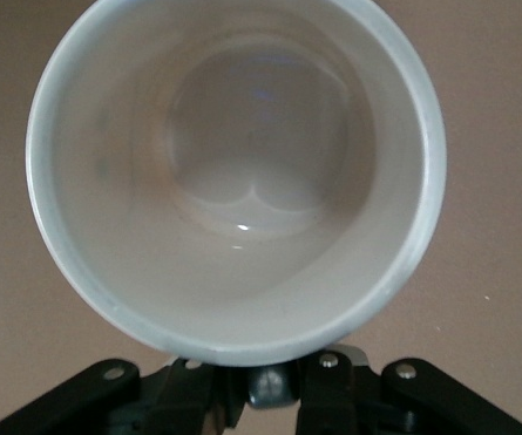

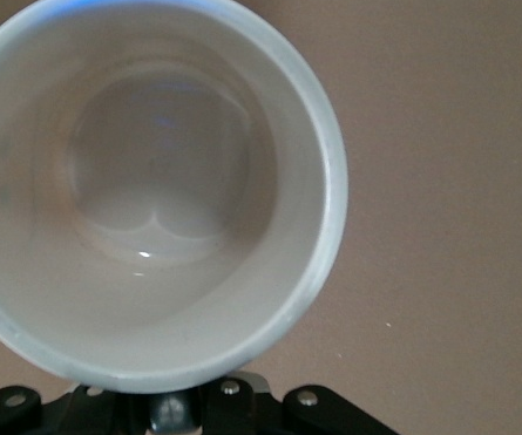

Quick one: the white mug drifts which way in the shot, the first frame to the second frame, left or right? left
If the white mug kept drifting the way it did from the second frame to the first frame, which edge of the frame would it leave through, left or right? right
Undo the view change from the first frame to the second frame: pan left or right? left
